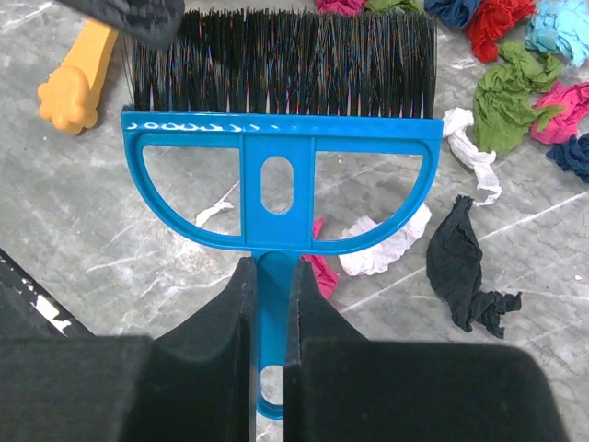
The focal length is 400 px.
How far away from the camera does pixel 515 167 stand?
261mm

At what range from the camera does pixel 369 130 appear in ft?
0.420

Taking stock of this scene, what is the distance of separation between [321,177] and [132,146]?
0.150 metres

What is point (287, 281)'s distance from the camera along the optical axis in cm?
14.8

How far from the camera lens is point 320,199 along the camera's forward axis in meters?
0.269

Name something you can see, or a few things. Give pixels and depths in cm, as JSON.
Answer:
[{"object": "grey marbled desk", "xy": [17, 193], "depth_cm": 28.1}, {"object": "blue bristle brush", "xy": [279, 148], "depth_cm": 13.5}, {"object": "crumpled paper scraps", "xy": [508, 102], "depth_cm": 25.0}]

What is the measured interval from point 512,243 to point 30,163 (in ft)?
1.101

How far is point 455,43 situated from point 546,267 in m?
0.159

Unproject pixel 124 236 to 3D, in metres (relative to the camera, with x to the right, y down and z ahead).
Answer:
(-0.118, 0.011, 0.277)

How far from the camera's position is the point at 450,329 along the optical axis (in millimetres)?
266

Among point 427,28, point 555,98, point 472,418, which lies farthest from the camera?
point 555,98

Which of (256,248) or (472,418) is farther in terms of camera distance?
(256,248)

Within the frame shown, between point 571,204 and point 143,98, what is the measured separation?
0.873ft

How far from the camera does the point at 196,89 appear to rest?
13.2 centimetres

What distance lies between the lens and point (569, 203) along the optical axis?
259 millimetres

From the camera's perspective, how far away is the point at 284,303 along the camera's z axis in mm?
151

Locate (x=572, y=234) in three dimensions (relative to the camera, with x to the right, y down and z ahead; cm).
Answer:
(18.3, 0.9, 26.0)

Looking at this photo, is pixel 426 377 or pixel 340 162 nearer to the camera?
pixel 426 377
